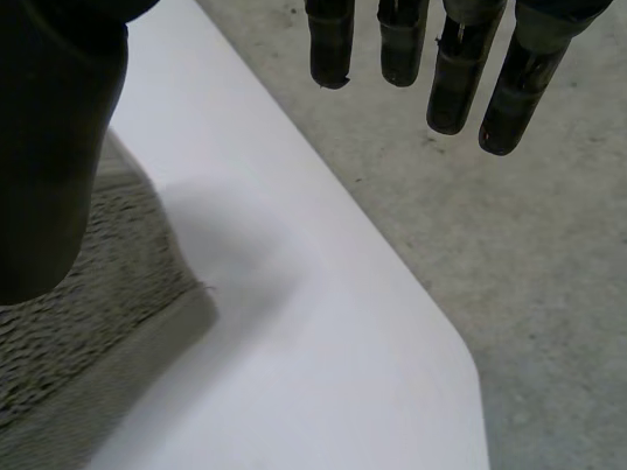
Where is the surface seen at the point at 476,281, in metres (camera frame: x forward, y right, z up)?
(0.534, 0.190, -0.054)

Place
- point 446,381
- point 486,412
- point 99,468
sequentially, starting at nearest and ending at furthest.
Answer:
point 99,468 → point 446,381 → point 486,412

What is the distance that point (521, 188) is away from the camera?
0.494 m

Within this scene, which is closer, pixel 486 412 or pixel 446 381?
pixel 446 381

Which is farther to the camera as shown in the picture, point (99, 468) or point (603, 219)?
point (603, 219)

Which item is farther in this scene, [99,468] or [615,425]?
[615,425]

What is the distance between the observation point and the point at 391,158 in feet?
1.705

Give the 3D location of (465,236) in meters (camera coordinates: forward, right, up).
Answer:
(0.523, 0.172, -0.001)

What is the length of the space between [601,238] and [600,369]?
0.158 m

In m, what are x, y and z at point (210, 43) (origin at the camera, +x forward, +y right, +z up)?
(0.476, -0.106, 0.197)

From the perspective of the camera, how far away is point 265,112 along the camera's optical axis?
480 mm

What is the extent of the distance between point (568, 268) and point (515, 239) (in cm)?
6.5

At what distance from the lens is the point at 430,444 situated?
317 millimetres

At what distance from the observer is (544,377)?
0.544 metres

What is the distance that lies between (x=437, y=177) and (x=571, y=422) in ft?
1.125

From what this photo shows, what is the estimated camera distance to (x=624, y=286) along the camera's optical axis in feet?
1.618

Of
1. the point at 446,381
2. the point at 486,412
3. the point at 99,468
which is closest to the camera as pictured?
the point at 99,468

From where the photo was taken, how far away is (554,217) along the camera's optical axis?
49.3 centimetres

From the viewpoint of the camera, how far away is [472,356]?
55.9 centimetres

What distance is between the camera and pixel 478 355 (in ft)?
1.826

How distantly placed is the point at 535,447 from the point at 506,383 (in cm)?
9.8

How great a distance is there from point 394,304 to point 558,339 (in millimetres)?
238

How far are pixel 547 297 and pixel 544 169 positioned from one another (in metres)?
0.146
